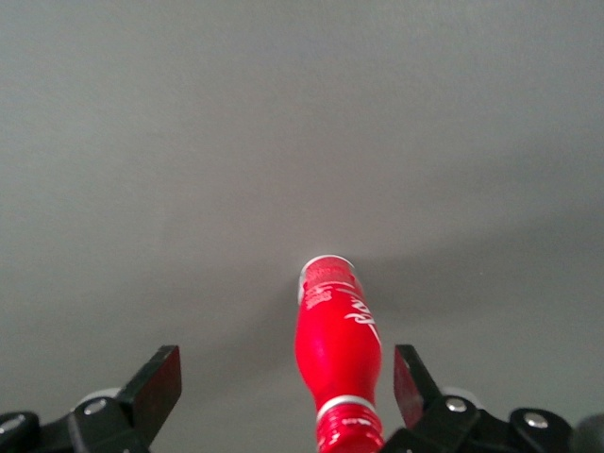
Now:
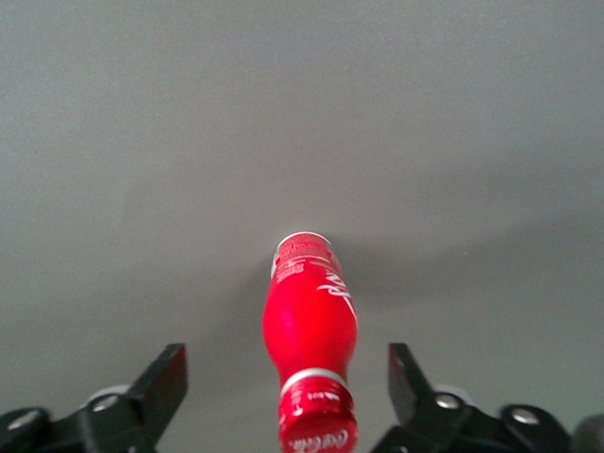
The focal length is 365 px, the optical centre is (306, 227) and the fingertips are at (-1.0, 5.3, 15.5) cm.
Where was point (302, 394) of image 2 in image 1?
[337, 420]
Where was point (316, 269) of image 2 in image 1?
[342, 297]
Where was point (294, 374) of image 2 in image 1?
[329, 400]
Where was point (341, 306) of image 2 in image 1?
[366, 333]
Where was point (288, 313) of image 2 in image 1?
[319, 341]
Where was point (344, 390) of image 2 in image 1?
[374, 414]
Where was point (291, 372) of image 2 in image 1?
[326, 398]
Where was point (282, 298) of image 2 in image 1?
[313, 326]
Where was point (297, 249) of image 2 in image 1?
[323, 274]
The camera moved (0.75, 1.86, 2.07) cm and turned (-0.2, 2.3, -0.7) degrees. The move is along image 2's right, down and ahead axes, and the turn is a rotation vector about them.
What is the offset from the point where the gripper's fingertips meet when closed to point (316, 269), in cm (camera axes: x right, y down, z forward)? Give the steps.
Same point in image 1: (342, 297)
Lens distortion: small
With the camera's turn undone = (342, 297) rotated by (0.2, -2.3, 0.7) degrees = (326, 296)
Parallax in y = 296 - 269 = 27 px
Pixels from centre = 296 - 227 = 69 px
Depth = (focal length * move down - pixels from centre * move ahead) / parallax = (365 * 1.86 - 69 * 2.07) / 27 = (678.9 - 142.83) / 27 = 536.07 / 27 = 19.9 cm
Right of the camera = (x - centre x) * depth / focal length = (316 - 306) * 19.9 / 365 = 0.5 cm
Down from the camera = (y - centre y) * depth / focal length = (269 - 227) * 19.9 / 365 = 2.3 cm
Offset = (right, down, depth) - fingertips = (0.5, 2.3, 19.9) - (-1.0, 5.3, 15.5) = (1.5, -3.0, 4.4) cm
Would closing now pinch that exact spot? no
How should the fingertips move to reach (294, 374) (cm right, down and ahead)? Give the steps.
Same point in image 1: (329, 400)
Lens distortion: small, but the parallax is too slight for a reliable depth
Estimated depth: about 15.0 cm
Right of the camera = (x - centre x) * depth / focal length = (294 - 306) * 15.0 / 365 = -0.5 cm
Down from the camera = (y - centre y) * depth / focal length = (374 - 227) * 15.0 / 365 = 6.0 cm
Offset = (right, down, depth) - fingertips = (-0.5, 6.0, 15.0) - (-1.0, 5.3, 15.5) = (0.5, 0.7, -0.5) cm
Would closing now pinch that exact spot? yes
